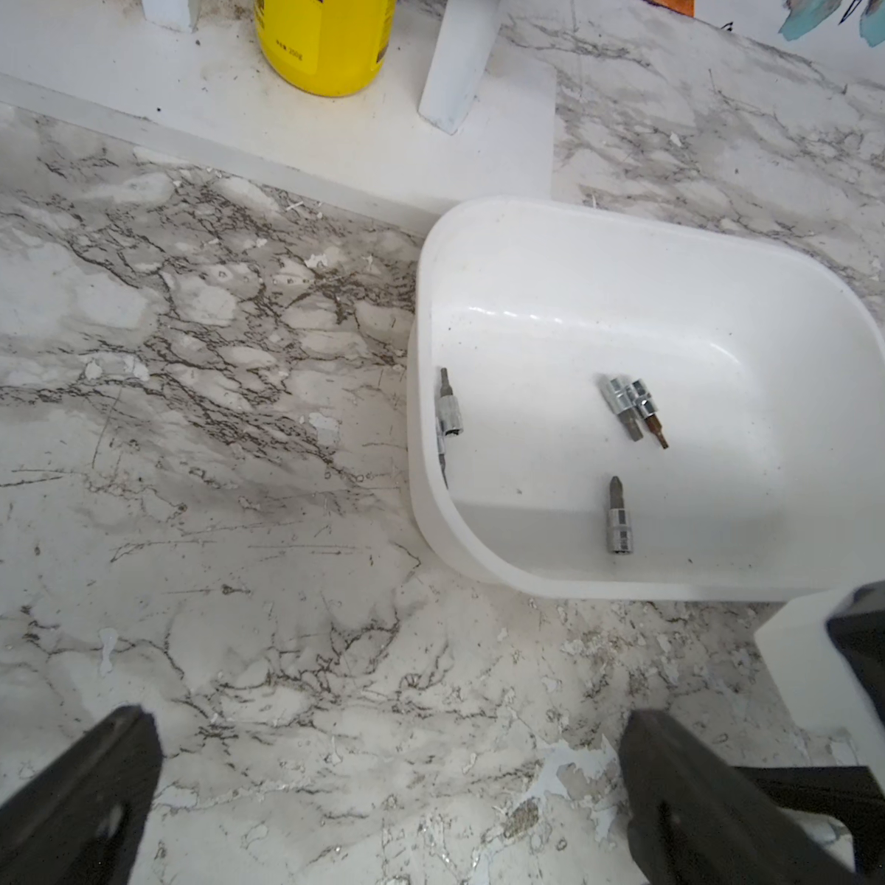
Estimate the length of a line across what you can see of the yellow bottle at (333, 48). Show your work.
True size ≈ 6.5 cm
Opposite edges: (262, 48), (386, 48)
Size in pixels = 386 − 262 = 124 px
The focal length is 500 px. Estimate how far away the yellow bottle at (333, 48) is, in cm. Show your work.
Distance from the camera = focal length × true size / size in pixels = 500 × 6.5 / 124 = 26.2 cm
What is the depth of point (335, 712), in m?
0.203
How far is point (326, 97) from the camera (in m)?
0.279
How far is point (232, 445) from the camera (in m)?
0.225
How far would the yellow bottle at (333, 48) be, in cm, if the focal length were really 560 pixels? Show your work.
Distance from the camera = focal length × true size / size in pixels = 560 × 6.5 / 124 = 29.4 cm
